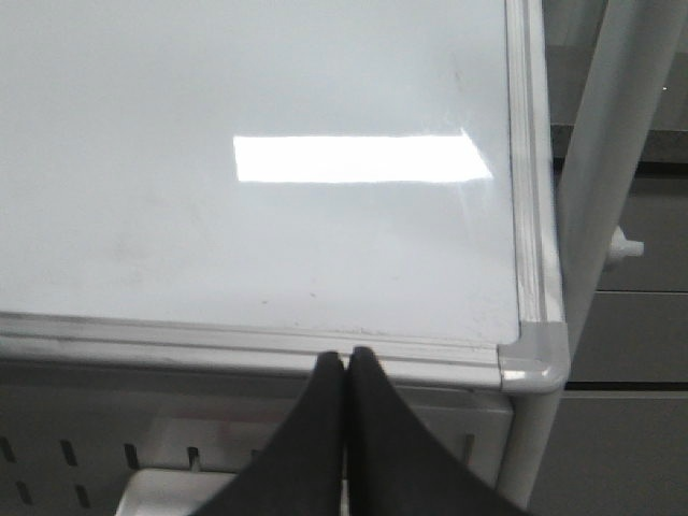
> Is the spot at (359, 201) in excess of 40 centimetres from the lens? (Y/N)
N
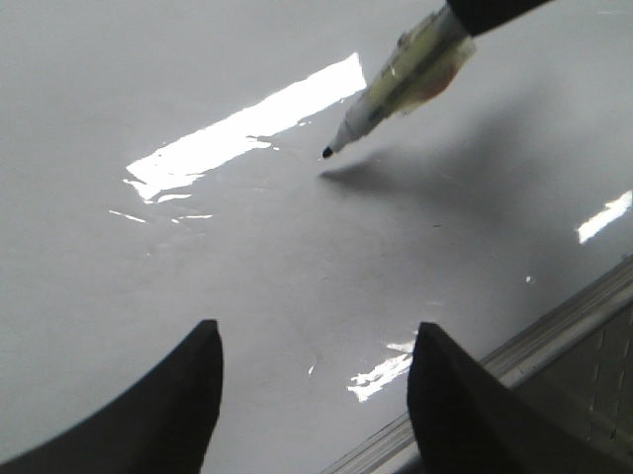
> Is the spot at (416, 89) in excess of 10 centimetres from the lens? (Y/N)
Y
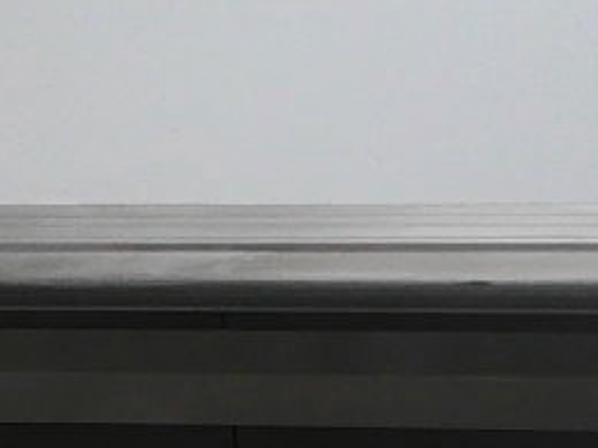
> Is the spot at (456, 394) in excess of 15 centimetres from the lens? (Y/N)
Y
